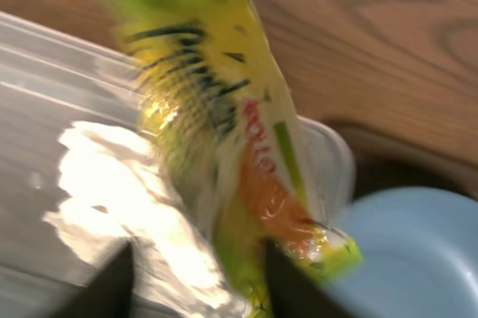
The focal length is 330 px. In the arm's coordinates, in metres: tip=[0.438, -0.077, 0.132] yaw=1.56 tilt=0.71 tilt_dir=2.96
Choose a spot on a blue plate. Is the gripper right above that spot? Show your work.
Blue plate: pixel (436, 242)
Spot straight below the gripper: (165, 233)
Offset right in the picture ≈ 0.190 m
Offset up in the picture ≈ -0.006 m
Picture right, in the arm's axes = (cos(yaw), sin(yaw)) = (cos(1.56), sin(1.56)) = (0.011, 1.000)
Picture up, in the arm's axes = (-sin(yaw), cos(yaw)) = (-1.000, 0.011)
Move = offset right * picture right + offset up * picture up = 0.190 * (0.011, 1.000) + (-0.006) * (-1.000, 0.011) = (0.008, 0.190) m
Target = tip + move = (0.438, -0.077) + (0.008, 0.190) = (0.446, 0.113) m
Distance to move = sqrt(0.008^2 + 0.190^2) = 0.190 m
Lined up (within 0.02 m)? 0.190 >= 0.02, so no
